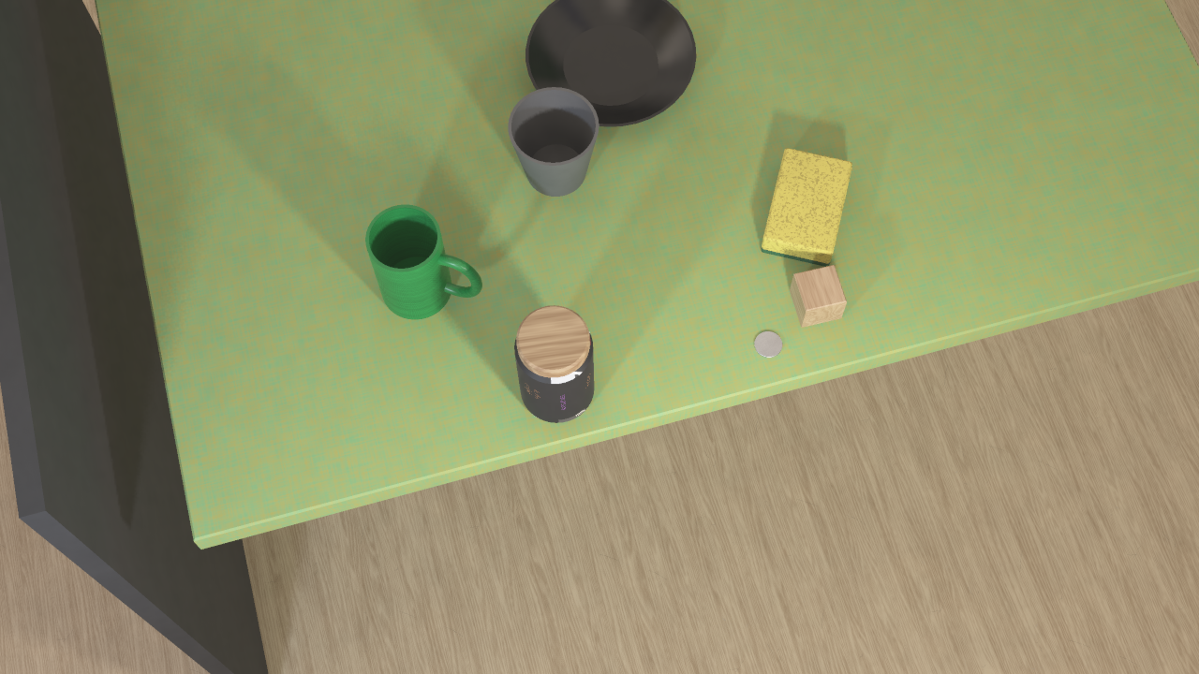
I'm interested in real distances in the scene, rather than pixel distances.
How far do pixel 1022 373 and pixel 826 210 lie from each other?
2.645 ft

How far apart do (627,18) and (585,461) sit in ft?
2.380

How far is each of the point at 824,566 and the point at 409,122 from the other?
2.849 feet

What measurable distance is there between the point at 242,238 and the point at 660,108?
41.5 cm

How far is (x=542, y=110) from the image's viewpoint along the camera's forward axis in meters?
1.431

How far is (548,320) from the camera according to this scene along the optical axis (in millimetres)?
1274

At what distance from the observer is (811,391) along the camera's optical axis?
2103 millimetres

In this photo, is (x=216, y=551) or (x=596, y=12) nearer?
(x=596, y=12)

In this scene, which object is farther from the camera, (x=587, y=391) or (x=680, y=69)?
(x=680, y=69)

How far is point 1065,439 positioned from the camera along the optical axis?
207.3 centimetres

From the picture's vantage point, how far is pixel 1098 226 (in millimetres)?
1441

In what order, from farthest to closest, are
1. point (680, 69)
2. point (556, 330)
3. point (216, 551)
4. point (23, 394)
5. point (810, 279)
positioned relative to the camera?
point (216, 551)
point (680, 69)
point (810, 279)
point (556, 330)
point (23, 394)

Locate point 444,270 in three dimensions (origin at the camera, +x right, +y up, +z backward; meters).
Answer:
(-0.138, 0.060, -1.366)

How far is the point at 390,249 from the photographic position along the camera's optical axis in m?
1.394

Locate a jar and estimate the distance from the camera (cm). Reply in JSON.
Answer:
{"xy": [555, 363], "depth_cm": 125.9}

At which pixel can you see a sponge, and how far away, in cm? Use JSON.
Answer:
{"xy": [806, 207], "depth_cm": 141.8}

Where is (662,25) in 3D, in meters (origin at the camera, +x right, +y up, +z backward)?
(0.063, 0.308, -1.517)

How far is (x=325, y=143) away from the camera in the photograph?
4.860ft

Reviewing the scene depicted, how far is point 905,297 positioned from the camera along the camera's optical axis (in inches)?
55.62
